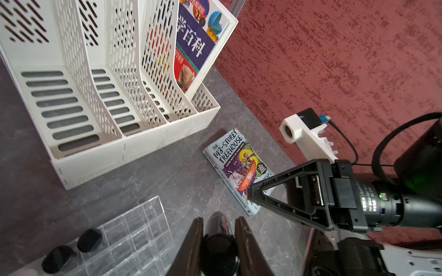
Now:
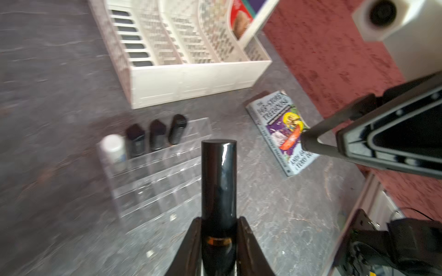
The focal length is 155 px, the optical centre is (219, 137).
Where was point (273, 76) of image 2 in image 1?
[228, 111]
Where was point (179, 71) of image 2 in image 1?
[118, 144]
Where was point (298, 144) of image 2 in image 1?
[255, 180]
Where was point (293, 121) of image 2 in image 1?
[249, 158]
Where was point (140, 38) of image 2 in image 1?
[76, 99]
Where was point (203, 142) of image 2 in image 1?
moved
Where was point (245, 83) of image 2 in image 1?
[199, 127]
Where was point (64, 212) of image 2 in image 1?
out of view
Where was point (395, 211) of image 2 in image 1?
hidden
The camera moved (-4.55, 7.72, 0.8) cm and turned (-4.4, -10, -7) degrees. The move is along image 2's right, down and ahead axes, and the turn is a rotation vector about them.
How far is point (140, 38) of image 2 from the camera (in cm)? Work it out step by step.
Match in image 1: (76, 99)
Lens distortion: small, but non-square pixels can throw off triangulation
Depth by eye ~ 34.8 cm
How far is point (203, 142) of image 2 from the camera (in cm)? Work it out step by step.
Match in image 1: it moved, so can't triangulate
Depth by eye ~ 7.9 cm
